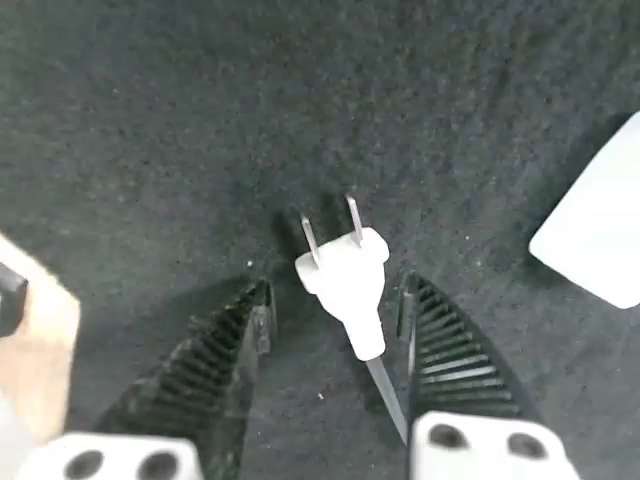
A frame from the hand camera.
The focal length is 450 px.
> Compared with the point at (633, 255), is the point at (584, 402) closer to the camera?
no
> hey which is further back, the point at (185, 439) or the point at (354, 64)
point at (354, 64)
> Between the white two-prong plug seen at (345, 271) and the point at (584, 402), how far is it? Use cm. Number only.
13.3
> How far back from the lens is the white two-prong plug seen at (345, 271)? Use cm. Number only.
11.5
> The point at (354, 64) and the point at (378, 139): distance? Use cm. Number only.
1.9
